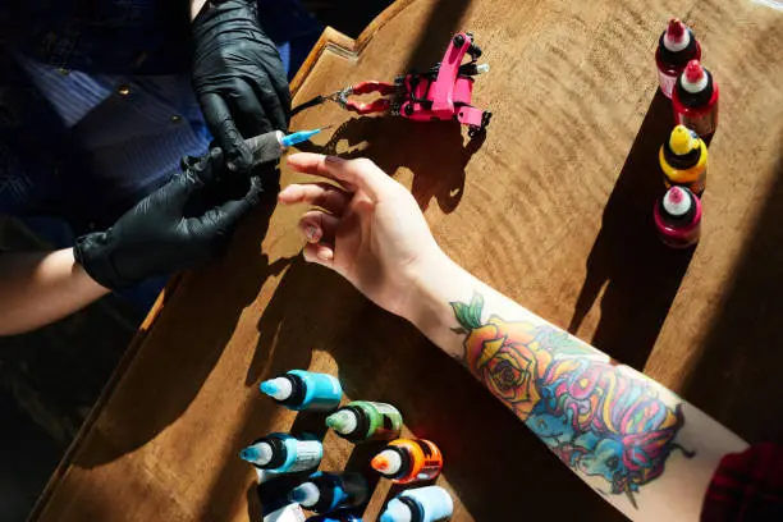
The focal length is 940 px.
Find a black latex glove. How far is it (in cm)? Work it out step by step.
Position in the image: (170, 227)
Endpoints: (87, 273), (257, 178)
Span in pixels = √((257 - 87)² + (273 - 178)²) = 195 px
Real span ≈ 16.8 cm
Depth = focal length × real span / span in pixels = 940 × 16.8 / 195 = 81.0 cm
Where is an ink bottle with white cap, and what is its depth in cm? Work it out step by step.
Position in the image: (283, 453)
Endpoints: (239, 453), (323, 454)
Span in pixels = √((323 - 239)² + (454 - 453)²) = 84 px
Real span ≈ 6.4 cm
Depth = focal length × real span / span in pixels = 940 × 6.4 / 84 = 71.6 cm
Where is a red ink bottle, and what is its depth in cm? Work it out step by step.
Position in the image: (674, 54)
Endpoints: (664, 94), (683, 23)
Span in pixels = √((683 - 664)² + (94 - 23)²) = 73 px
Real span ≈ 5.4 cm
Depth = focal length × real span / span in pixels = 940 × 5.4 / 73 = 69.5 cm
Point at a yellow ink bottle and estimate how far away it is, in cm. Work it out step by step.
Position in the image: (685, 160)
Endpoints: (678, 126), (696, 195)
Span in pixels = √((696 - 678)² + (195 - 126)²) = 71 px
Real span ≈ 5.2 cm
Depth = focal length × real span / span in pixels = 940 × 5.2 / 71 = 68.8 cm
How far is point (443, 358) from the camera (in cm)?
76.0
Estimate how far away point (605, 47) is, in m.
0.760
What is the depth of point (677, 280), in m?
0.712
